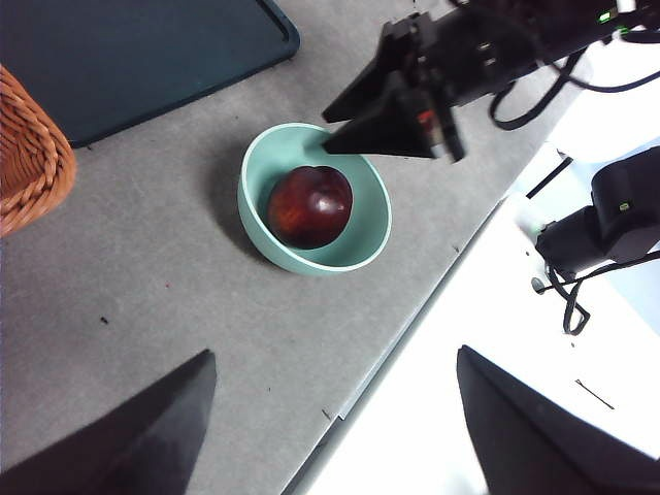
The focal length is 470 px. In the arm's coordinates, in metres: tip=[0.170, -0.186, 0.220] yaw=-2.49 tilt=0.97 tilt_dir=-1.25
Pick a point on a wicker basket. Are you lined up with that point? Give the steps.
Wicker basket: at (37, 160)
Where the gripper would land if lowered straight down: (193, 455)
Gap right in the picture ~ -0.114 m
Gap up in the picture ~ 0.130 m
Picture right, in the arm's axes = (cos(yaw), sin(yaw)) = (cos(-2.49), sin(-2.49)) = (-0.795, -0.606)
Picture up, in the arm's axes = (-sin(yaw), cos(yaw)) = (0.606, -0.795)
Move = gap right * picture right + gap up * picture up = -0.114 * (-0.795, -0.606) + 0.130 * (0.606, -0.795) = (0.169, -0.034) m
New position = tip + move = (0.170, -0.186) + (0.169, -0.034) = (0.339, -0.220) m
Length of the move = sqrt(0.169**2 + (-0.034)**2) = 0.172 m
Lined up (within 0.02 m)? 0.172 >= 0.02, so no
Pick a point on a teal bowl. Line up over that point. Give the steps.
Teal bowl: at (287, 146)
Where the gripper would land if lowered straight down: (193, 455)
Gap right in the picture ~ 0.030 m
Gap up in the picture ~ 0.220 m
Picture right, in the arm's axes = (cos(yaw), sin(yaw)) = (cos(-2.49), sin(-2.49)) = (-0.795, -0.606)
Picture up, in the arm's axes = (-sin(yaw), cos(yaw)) = (0.606, -0.795)
Move = gap right * picture right + gap up * picture up = 0.030 * (-0.795, -0.606) + 0.220 * (0.606, -0.795) = (0.109, -0.193) m
New position = tip + move = (0.170, -0.186) + (0.109, -0.193) = (0.279, -0.379) m
Length of the move = sqrt(0.109**2 + (-0.193)**2) = 0.222 m
Already lined up (within 0.02 m)? 0.222 >= 0.02, so no
